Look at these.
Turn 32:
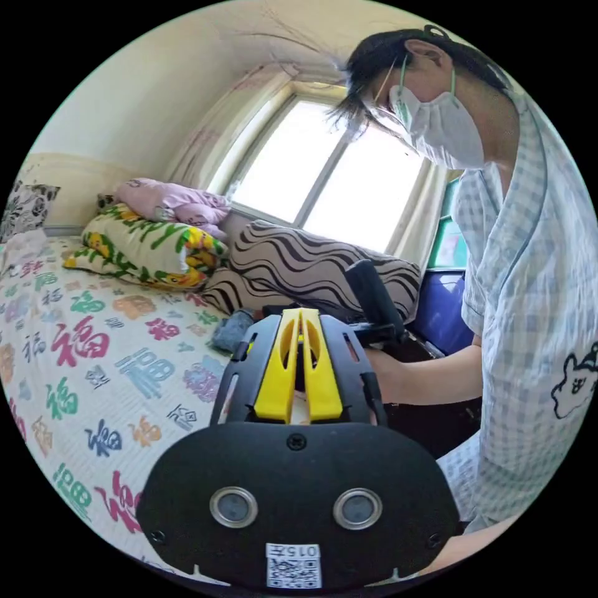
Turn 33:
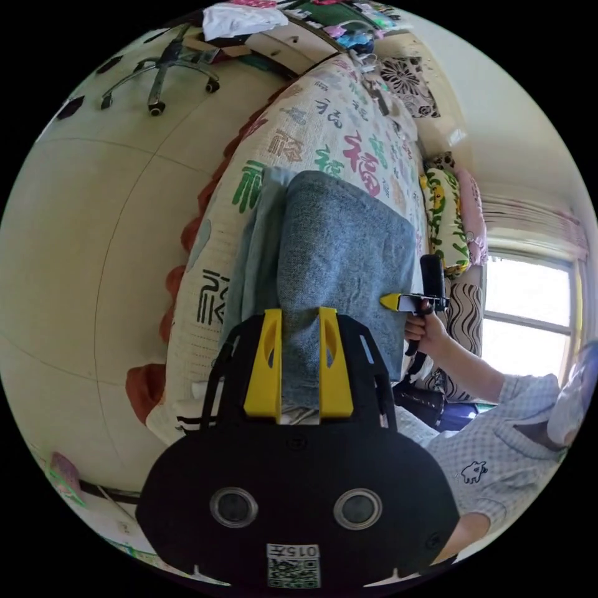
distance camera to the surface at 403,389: 48.3 inches
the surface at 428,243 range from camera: 48.8 inches
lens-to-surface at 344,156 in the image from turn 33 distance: 16.1 inches
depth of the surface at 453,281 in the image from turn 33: 52.8 inches
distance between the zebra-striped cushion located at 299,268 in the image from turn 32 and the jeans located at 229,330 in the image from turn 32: 18.1 inches
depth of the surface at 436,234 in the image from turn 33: 46.2 inches
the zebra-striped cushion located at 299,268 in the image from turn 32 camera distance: 34.9 inches
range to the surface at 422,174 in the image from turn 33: 39.6 inches
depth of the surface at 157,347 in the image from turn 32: 18.2 inches
